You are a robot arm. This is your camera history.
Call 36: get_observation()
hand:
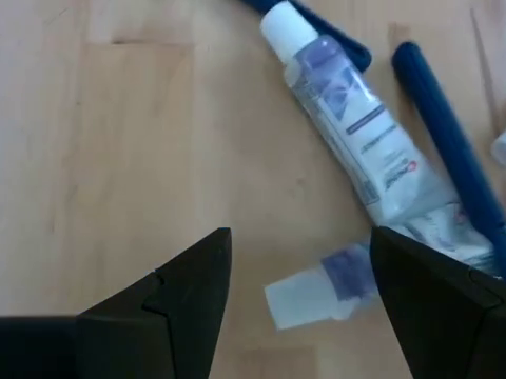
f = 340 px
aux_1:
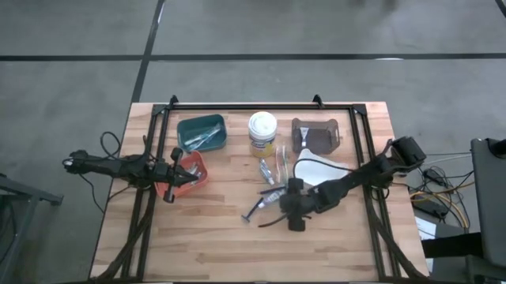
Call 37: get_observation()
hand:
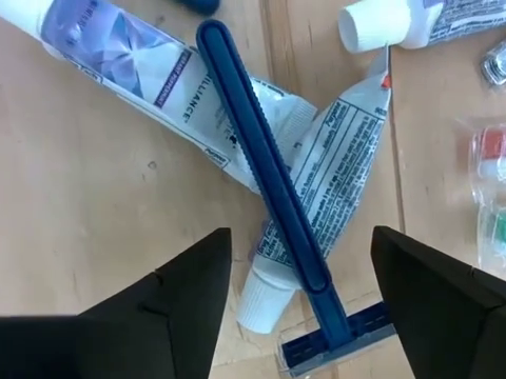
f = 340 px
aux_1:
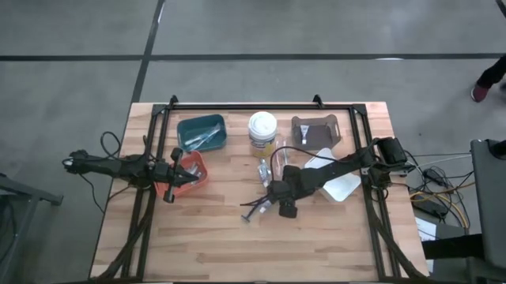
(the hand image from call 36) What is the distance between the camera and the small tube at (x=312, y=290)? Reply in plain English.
4.9 in from the camera.
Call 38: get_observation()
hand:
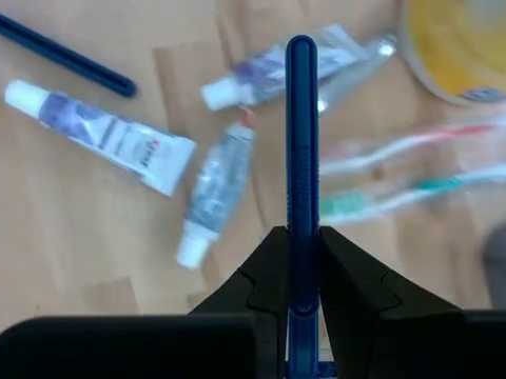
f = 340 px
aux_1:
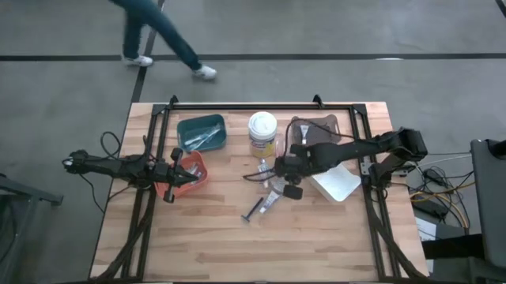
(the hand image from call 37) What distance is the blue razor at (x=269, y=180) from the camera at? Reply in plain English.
I'd estimate 3.7 in.
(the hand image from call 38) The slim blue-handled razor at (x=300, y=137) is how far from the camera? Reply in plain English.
Close to 3.9 in.
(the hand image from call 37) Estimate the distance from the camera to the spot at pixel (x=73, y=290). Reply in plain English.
Somewhere near 4.9 in.
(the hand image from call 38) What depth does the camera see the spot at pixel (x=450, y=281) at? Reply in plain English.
Maybe 9.1 in.
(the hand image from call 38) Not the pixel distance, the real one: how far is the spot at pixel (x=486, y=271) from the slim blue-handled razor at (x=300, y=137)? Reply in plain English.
8.4 in
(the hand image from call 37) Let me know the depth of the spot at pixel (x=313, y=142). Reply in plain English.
It's about 4.2 in away.
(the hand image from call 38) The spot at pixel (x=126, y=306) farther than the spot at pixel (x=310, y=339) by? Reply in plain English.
By about 4.7 in.
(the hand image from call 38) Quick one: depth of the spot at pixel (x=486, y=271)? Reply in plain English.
Depth: 9.1 in.
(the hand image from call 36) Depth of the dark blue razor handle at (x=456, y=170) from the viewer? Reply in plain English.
Close to 5.1 in.
